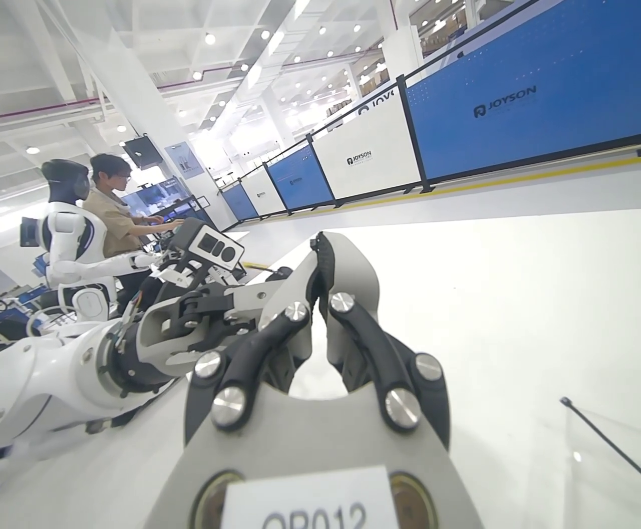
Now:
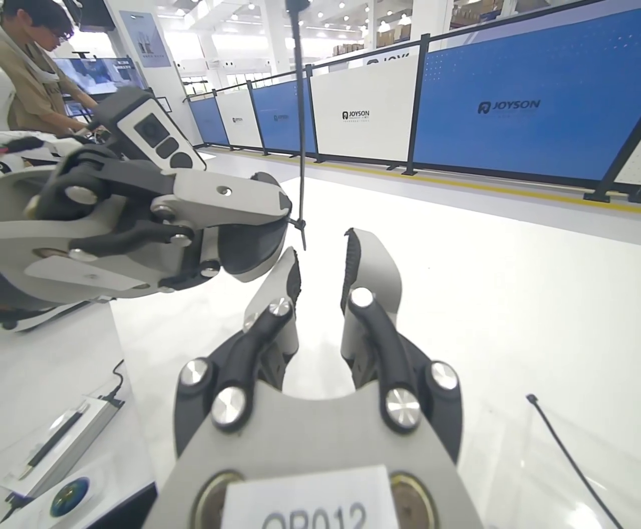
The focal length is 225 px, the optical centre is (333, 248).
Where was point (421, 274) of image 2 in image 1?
[444, 297]
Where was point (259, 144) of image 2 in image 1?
[283, 207]
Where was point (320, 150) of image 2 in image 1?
[336, 196]
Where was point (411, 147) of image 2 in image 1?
[420, 167]
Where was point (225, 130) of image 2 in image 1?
[253, 206]
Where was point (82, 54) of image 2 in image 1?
[143, 186]
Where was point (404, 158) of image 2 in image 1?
[418, 178]
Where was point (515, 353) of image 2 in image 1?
[553, 359]
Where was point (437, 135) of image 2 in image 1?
[441, 148]
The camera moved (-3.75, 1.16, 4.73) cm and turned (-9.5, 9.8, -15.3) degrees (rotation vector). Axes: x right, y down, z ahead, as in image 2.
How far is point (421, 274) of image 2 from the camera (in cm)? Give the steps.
Same point in image 1: (444, 297)
Lens distortion: small
Corrected for the turn = (444, 297) rotated by (9.5, -9.8, 15.3) degrees = (387, 278)
Parallax in x = 387 − 421 = -34 px
Pixels from centre = 387 − 333 = 54 px
Depth = (focal length × move right − pixels from centre × move ahead) ÷ parallax = (225 × (-3.75) − 54 × 4.73) ÷ (-34) = (-843.75 − 255.42) ÷ (-34) = -1099.17 ÷ (-34) = 32.3 cm
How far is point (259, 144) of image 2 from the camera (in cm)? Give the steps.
Same point in image 1: (283, 207)
Lens distortion: small
Corrected for the turn = (283, 207) rotated by (9.5, -9.8, 15.3) degrees = (257, 145)
Parallax in x = 257 − 259 = -2 px, too small to triangulate
Estimated depth ≈ 332.7 cm
